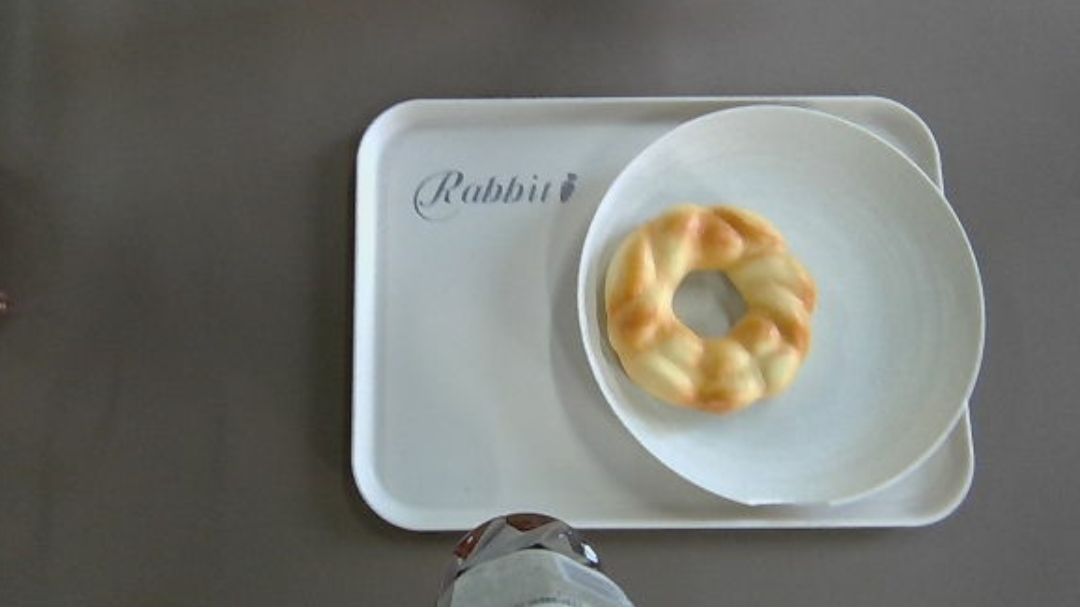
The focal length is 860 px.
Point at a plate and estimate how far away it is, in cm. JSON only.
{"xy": [879, 393], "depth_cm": 43.6}
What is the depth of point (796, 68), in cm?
47.5
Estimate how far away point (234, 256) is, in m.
0.457
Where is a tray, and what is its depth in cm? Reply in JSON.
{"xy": [484, 417], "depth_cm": 43.9}
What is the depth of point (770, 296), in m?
0.423
